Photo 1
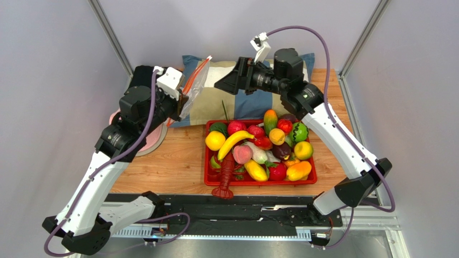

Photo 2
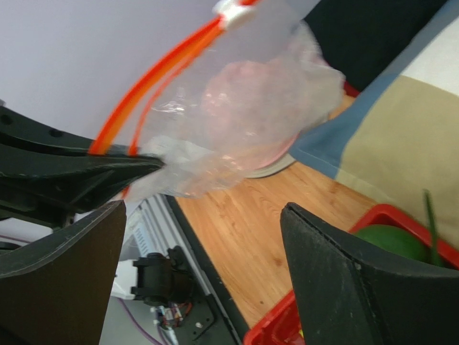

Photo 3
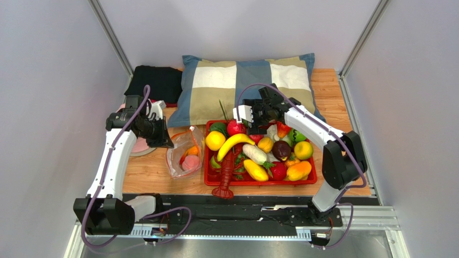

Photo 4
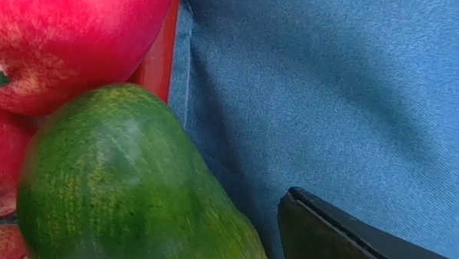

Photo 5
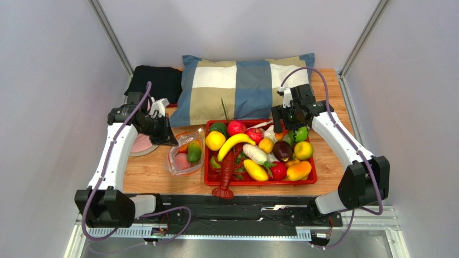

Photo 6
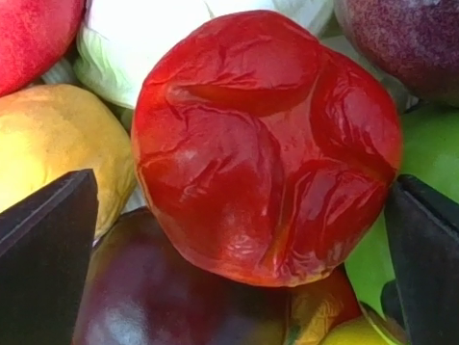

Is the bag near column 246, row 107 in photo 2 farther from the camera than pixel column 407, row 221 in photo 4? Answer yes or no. yes
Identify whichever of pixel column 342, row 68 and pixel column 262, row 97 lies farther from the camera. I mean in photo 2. pixel column 342, row 68
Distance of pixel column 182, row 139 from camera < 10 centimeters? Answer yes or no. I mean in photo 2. no
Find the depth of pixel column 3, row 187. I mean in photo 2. 19.3 centimeters
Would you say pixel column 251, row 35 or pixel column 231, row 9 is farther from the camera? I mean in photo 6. pixel column 231, row 9
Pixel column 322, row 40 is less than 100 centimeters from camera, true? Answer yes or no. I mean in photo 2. yes
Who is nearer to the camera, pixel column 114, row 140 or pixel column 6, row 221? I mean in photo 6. pixel column 6, row 221
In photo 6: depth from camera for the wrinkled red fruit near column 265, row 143 11.4 centimeters
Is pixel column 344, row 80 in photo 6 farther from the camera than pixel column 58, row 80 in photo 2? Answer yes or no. no
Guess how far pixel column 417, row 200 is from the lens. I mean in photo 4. 16.3 centimeters
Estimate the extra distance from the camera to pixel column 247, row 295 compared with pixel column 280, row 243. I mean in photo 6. 7.8 centimeters
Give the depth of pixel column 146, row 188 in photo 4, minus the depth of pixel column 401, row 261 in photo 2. 3.6 centimeters
